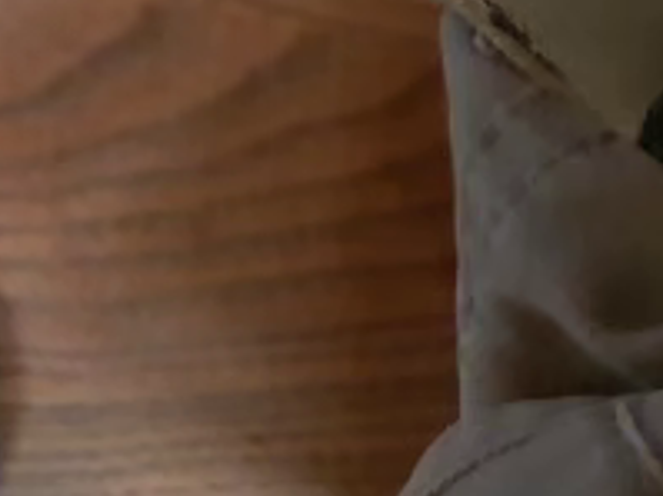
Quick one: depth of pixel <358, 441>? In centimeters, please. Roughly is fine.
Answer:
24 cm.
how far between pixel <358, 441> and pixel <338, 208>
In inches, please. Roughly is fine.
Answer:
2 in.
